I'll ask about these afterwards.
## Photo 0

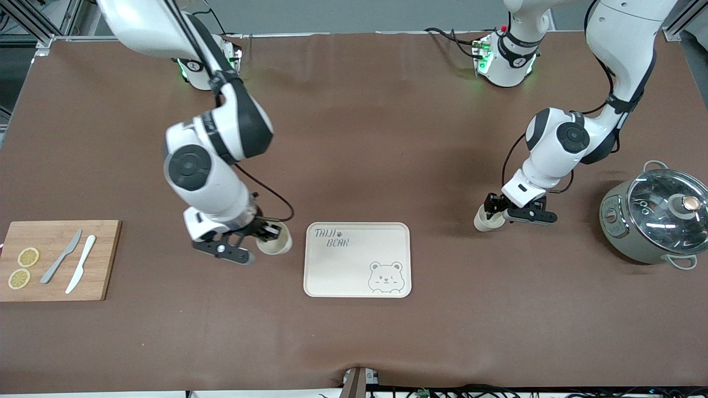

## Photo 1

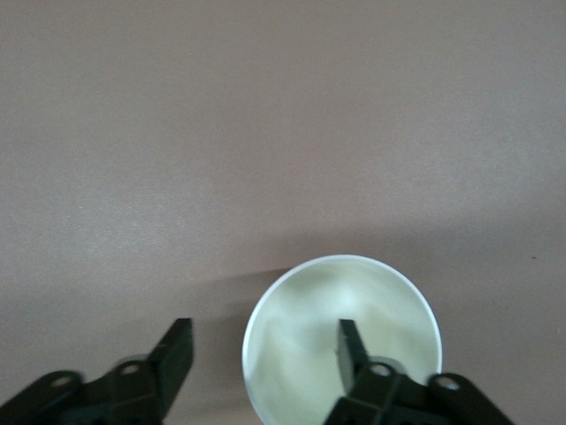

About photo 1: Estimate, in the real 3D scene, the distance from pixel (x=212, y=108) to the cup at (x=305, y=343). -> 15.7 cm
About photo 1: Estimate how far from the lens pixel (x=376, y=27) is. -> 22.9 cm
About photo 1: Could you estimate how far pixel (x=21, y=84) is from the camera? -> 21.1 cm
